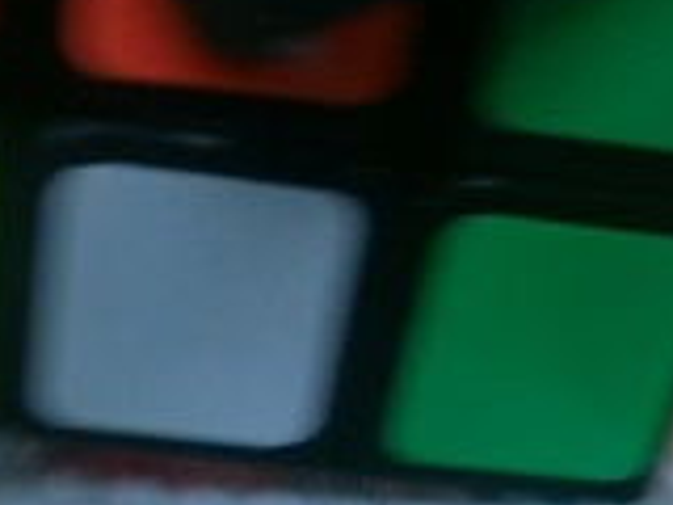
Along the viewing direction, how far away is pixel <418, 174>, in cm?
About 3.7 centimetres
Less than 6 centimetres between the lens and pixel <363, 443>?
Yes
If I'm looking through this camera, how far away is pixel <485, 157>, in cm?
About 3.7 centimetres
So how far away from us is pixel <628, 128> in this picture, in cm?
About 3.8 centimetres
Tell me how far into the scene pixel <439, 56> sits, measured from the camera. I need it in cm.
About 3.5 centimetres
Pixel <2, 284> — depth, in cm?
About 3.6 centimetres
